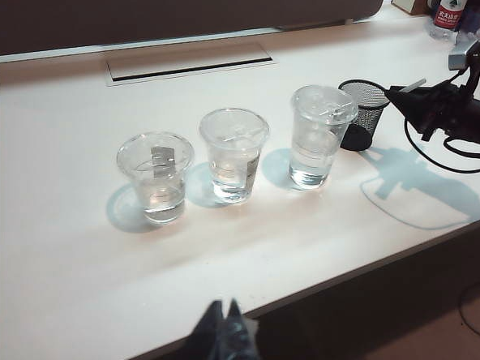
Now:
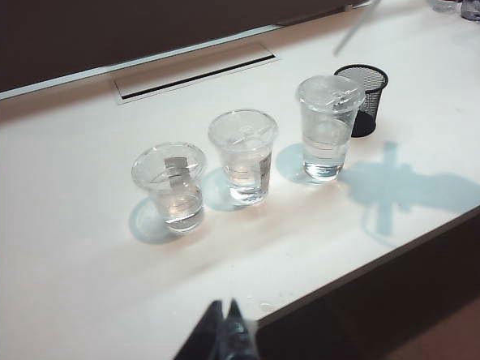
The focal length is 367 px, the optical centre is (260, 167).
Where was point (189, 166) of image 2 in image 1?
[175, 158]
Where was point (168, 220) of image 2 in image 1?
[147, 210]
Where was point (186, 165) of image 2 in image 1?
[173, 156]
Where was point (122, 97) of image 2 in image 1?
[113, 79]
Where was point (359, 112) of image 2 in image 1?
[351, 126]
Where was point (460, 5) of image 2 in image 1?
[455, 34]
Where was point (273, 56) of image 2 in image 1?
[270, 59]
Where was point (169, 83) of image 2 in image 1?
[162, 72]
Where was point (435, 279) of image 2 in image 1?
[398, 296]
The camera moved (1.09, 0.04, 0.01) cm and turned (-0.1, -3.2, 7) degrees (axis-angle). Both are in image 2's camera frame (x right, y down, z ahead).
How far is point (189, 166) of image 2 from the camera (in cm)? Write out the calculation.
Match in image 1: (175, 158)
Lens distortion: small
Without the rotation = (175, 158) rotated by (0.1, 3.2, -7) degrees = (196, 167)
Disparity in x = 196 - 189 = 7 px, too small to triangulate
Estimated depth ≈ 48.6 cm
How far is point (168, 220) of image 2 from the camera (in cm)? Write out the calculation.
Match in image 1: (147, 210)
Lens distortion: small
Without the rotation = (147, 210) rotated by (0.1, 3.2, -7) degrees = (175, 221)
Disparity in x = 175 - 168 = 7 px, too small to triangulate
Estimated depth ≈ 52.1 cm
